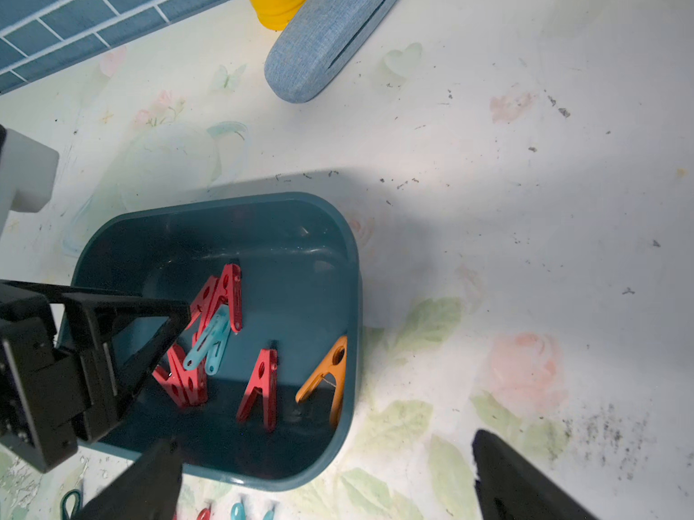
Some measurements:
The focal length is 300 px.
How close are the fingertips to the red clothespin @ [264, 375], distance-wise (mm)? Around 148 mm, I'd say.
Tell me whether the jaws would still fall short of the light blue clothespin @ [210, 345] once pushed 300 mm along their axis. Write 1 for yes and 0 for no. 0
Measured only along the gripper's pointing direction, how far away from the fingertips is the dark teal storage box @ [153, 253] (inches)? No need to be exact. Approx. 8 in.
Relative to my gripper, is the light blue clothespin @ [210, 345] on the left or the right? It's left for the light blue clothespin @ [210, 345].
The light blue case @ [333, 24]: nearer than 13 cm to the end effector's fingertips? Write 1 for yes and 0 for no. 0
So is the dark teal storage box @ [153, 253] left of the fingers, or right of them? Going by the photo, left.
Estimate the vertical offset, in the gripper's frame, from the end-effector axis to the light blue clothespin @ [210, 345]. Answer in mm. It's 81 mm down.
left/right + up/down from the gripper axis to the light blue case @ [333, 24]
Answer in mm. The alignment correction needed for the light blue case @ [333, 24] in the gripper frame is 11 mm right and 153 mm up.
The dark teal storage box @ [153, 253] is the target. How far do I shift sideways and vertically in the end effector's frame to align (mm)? Move the gripper 163 mm left and 26 mm down.
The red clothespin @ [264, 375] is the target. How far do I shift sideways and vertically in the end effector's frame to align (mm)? Aligning the claw with the red clothespin @ [264, 375] in the gripper's frame takes 43 mm left and 82 mm down.
